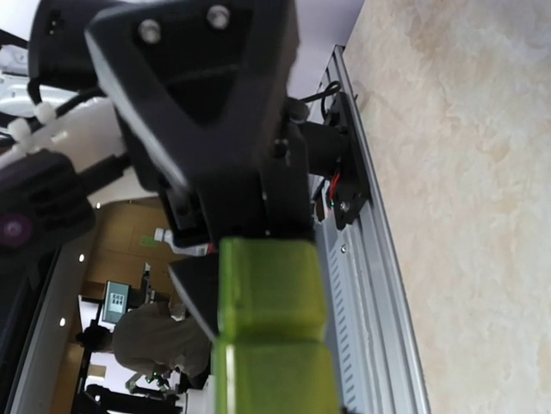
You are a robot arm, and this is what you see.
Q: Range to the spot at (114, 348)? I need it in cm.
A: ~247.0 centimeters
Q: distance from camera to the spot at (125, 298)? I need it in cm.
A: ~358.8 centimeters
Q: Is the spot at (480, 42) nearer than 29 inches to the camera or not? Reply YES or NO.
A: YES
